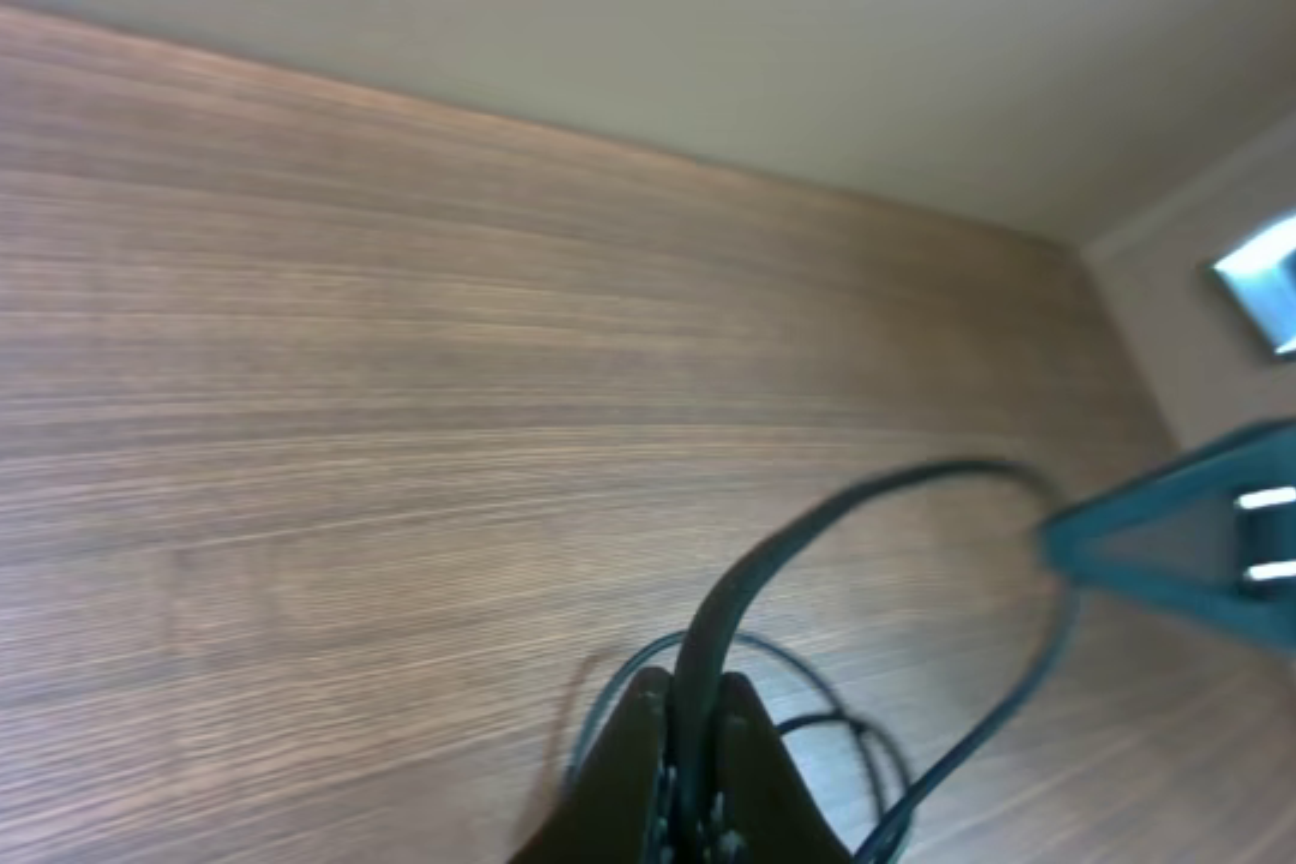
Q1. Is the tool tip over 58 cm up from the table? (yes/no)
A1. no

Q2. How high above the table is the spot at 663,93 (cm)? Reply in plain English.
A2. Its height is 4.7 cm.

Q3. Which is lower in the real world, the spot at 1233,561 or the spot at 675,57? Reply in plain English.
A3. The spot at 675,57 is lower.

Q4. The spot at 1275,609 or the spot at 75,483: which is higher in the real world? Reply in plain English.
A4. It's the spot at 1275,609.

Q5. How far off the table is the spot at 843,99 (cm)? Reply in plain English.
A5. It's 8.7 cm up.

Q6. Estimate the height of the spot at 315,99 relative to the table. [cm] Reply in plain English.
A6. It's 0.0 cm up.

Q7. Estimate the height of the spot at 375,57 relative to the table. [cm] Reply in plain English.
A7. It's 1.7 cm up.

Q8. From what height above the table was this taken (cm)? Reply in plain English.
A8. The camera is at 36.2 cm.

